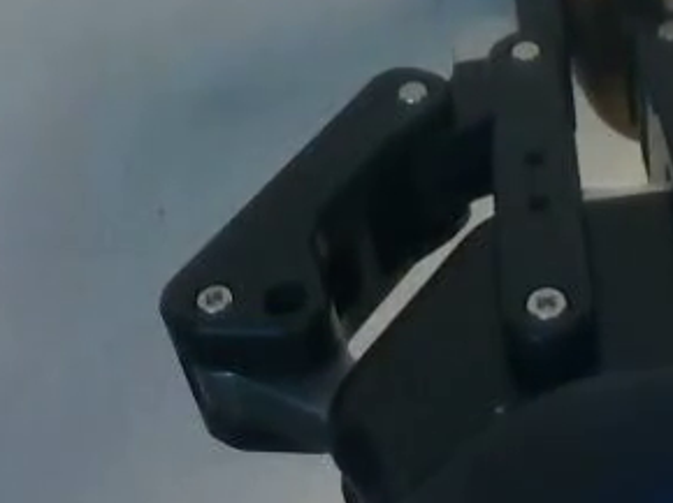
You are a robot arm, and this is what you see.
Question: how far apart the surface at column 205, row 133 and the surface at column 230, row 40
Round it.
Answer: 1 inch

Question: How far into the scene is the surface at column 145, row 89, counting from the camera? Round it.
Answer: 12 inches

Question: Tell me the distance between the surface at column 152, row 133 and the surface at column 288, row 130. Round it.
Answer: 1 inch

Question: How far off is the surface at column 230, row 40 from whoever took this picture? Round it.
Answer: 11 inches

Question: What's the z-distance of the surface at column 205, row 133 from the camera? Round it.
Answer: 12 inches

